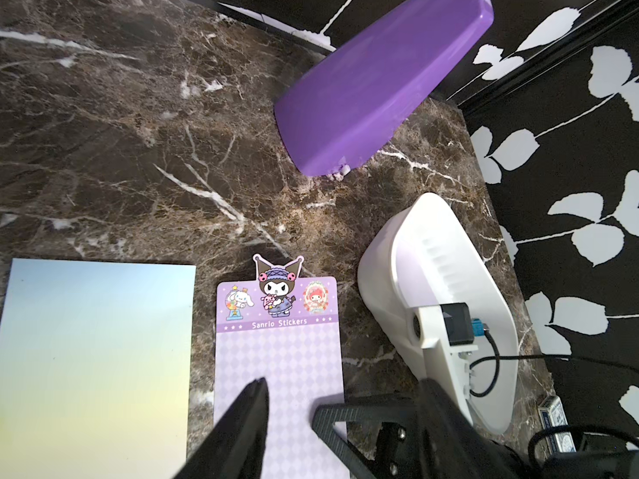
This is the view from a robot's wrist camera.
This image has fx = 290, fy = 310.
### Estimate the true distance between the spot at pixel (413, 369) and the spot at pixel (577, 66). I need it in cm. Just the number.
66.3

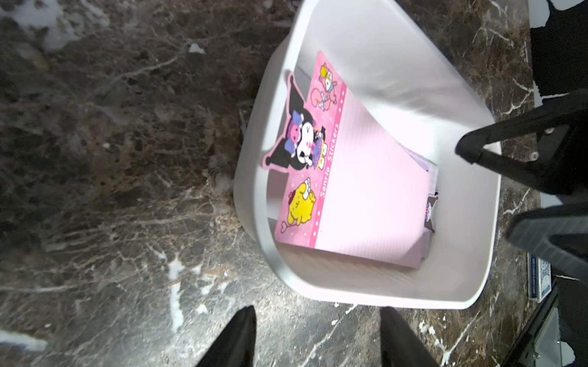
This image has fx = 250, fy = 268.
### Estimate the true distance between the spot at pixel (365, 167) and the spot at pixel (229, 31). I need it in cm. Just the number.
13.9

